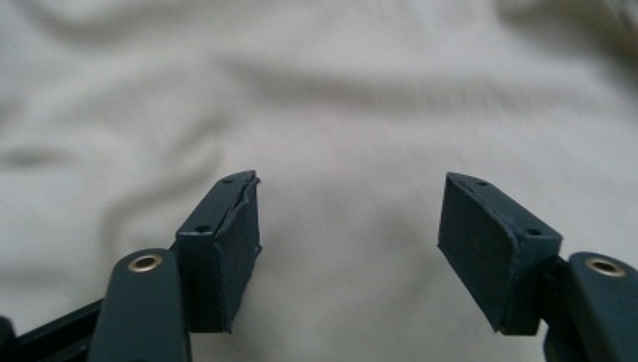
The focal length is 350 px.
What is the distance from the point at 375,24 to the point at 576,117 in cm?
10.8

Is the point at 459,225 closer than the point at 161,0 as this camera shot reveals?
Yes

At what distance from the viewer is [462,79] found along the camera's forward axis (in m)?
0.17

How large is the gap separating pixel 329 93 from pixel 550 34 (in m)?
0.12

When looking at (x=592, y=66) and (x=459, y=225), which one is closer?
(x=459, y=225)

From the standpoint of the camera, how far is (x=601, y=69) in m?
0.17

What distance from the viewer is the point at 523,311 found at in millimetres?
71

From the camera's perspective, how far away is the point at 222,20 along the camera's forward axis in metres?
0.18

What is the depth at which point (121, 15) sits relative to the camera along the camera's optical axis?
0.18 metres

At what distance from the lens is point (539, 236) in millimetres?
68

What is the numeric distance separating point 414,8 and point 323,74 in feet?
0.20

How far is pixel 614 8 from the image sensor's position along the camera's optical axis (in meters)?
0.17

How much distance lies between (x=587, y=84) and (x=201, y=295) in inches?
7.83

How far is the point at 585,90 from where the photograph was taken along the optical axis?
0.557ft

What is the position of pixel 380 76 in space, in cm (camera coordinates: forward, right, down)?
(16.9, 3.0, -5.1)

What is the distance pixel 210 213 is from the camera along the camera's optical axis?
7.7 centimetres

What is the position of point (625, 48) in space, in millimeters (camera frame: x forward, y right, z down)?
(174, 153, -66)

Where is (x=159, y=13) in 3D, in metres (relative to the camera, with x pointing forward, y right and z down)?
(0.179, -0.083, -0.088)

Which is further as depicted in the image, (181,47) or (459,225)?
(181,47)

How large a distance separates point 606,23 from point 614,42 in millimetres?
11

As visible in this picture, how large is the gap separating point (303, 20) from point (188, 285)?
6.02 inches
